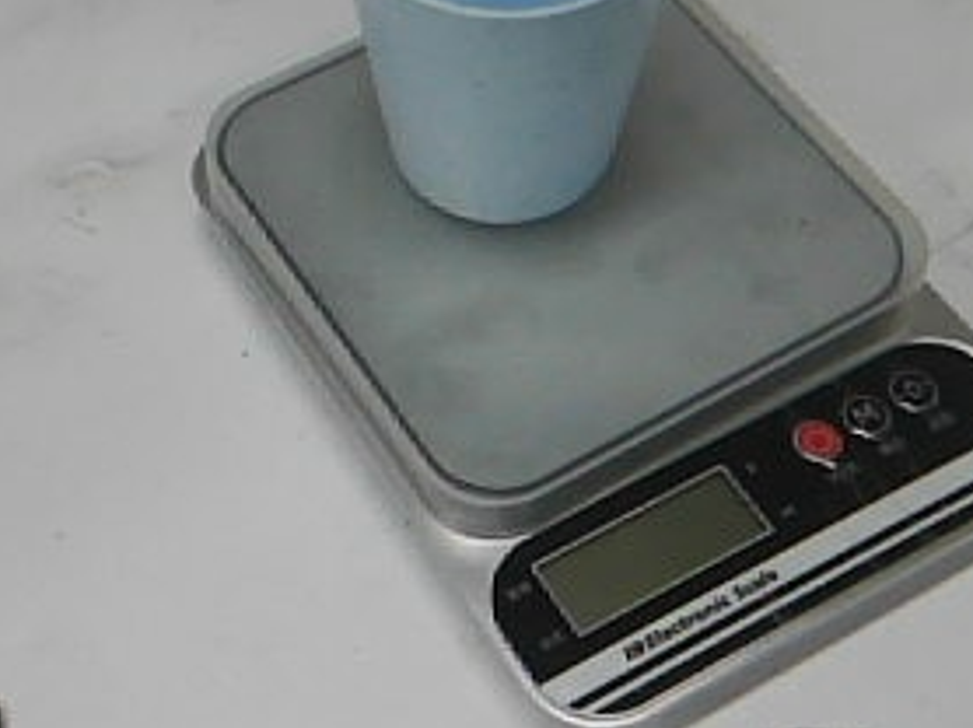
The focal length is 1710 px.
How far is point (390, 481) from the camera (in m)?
0.417
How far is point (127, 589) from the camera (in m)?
0.418
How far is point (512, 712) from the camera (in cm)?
39.8
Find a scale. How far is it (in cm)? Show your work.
Location: (684, 418)
Edges: (387, 468), (854, 165)
Apparent span = sqrt((854 - 387)**2 + (468 - 165)**2) = 557 px
Real span ~ 14.3 cm
Depth = focal length * real span / apparent span = 1710 * 14.3 / 557 = 43.9 cm
